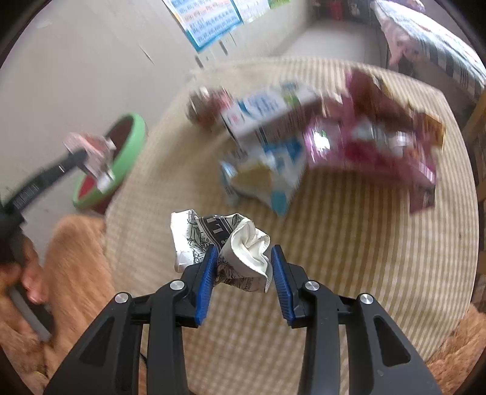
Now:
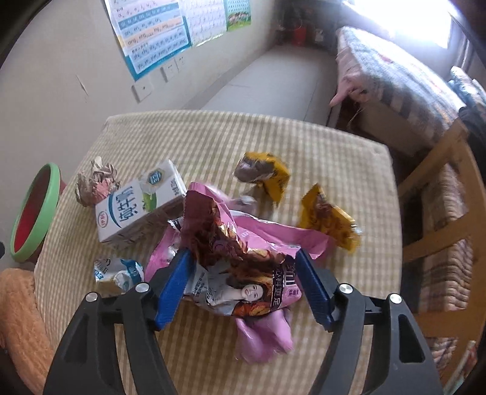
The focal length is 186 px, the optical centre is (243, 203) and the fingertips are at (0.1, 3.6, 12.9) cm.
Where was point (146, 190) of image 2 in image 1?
[284, 94]
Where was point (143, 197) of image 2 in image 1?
[282, 98]
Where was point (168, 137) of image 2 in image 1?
[272, 75]
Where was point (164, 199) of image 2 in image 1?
[306, 99]
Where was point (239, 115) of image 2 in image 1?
[330, 61]
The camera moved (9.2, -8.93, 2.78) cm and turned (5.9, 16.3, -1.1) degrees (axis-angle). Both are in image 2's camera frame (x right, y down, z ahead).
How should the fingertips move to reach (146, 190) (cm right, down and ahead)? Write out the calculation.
In image 1: (284, 94)
Lens distortion: too large to triangulate
Estimated depth ≈ 17.0 cm
Right of the camera ≈ -9.8 cm
Down from the camera ≈ -1.3 cm
Offset = (right, down, depth) − fingertips = (-9.8, -1.3, 17.0) − (0.1, 3.6, 12.9) = (-9.9, -4.9, 4.1) cm
Between the fingers? no
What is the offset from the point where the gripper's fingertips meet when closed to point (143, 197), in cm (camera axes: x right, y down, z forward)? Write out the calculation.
In image 1: (282, 98)
Lens distortion: too large to triangulate
Estimated depth ≈ 16.6 cm
Right of the camera ≈ -10.0 cm
Down from the camera ≈ -0.6 cm
Offset = (right, down, depth) − fingertips = (-10.0, -0.6, 16.6) − (0.1, 3.6, 12.9) = (-10.1, -4.2, 3.7) cm
Between the fingers? no
